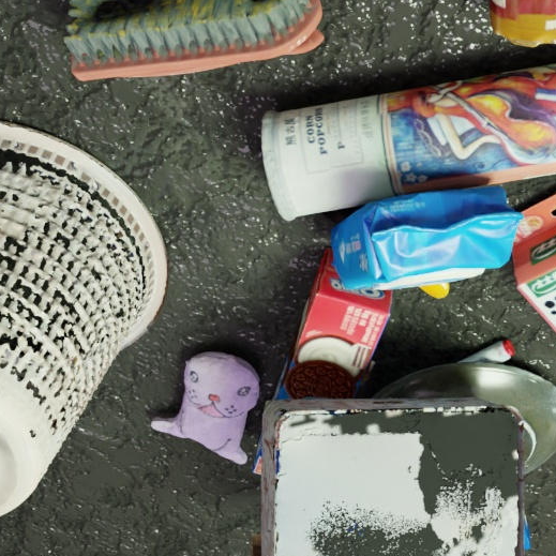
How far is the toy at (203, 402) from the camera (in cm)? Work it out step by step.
Edges: (151, 421), (246, 461)
True size ≈ 8.2 cm
Size in the image = sqrt((246 - 151)^2 + (461 - 421)^2) = 103 px
Focal length ≈ 980 px
Distance = focal length * true size / size in the image = 980 * 8.2 / 103 = 78.0 cm
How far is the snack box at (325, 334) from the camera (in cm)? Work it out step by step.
Edges: (331, 250), (280, 400)
True size ≈ 12.2 cm
Size in the image = sqrt((331 - 280)^2 + (400 - 250)^2) = 158 px
Distance = focal length * true size / size in the image = 980 * 12.2 / 158 = 75.7 cm
